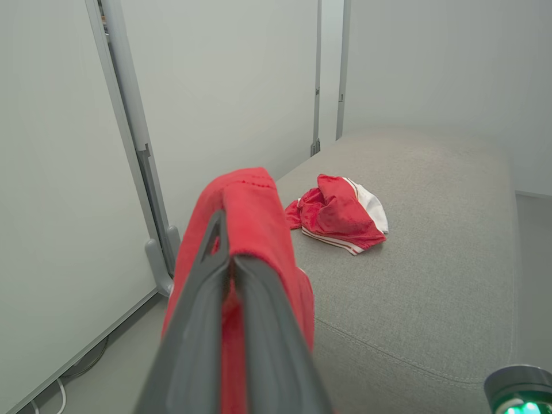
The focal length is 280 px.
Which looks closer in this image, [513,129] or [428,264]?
[428,264]

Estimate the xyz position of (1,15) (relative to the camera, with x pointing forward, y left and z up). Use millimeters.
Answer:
(376, 446, 316)

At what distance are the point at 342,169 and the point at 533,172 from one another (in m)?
0.94

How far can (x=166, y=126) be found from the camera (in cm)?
72.2

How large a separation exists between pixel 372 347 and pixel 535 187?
50.69 inches

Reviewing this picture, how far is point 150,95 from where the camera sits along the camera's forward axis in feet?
2.15

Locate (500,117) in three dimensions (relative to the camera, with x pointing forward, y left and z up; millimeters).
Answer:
(1170, -873, 350)

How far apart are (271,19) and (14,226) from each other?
1008 mm

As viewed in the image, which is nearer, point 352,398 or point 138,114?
point 352,398

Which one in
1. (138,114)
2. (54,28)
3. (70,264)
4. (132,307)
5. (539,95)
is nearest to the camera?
(54,28)

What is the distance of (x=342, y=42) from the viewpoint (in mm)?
1294

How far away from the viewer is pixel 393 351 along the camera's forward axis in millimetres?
377

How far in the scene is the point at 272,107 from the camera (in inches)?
45.09

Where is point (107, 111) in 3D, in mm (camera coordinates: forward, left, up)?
(578, 375, 215)

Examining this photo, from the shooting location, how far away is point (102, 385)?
0.65 meters

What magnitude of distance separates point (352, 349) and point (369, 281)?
10.4 centimetres

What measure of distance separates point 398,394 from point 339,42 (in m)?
1.36

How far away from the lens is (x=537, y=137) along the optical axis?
1149 mm

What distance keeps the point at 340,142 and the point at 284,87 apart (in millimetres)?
340

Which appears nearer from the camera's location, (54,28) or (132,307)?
(54,28)

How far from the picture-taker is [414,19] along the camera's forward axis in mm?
1149

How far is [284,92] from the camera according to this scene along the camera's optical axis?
1.20m

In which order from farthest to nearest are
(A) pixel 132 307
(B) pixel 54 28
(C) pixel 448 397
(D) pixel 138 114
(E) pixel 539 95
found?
(E) pixel 539 95, (A) pixel 132 307, (D) pixel 138 114, (B) pixel 54 28, (C) pixel 448 397
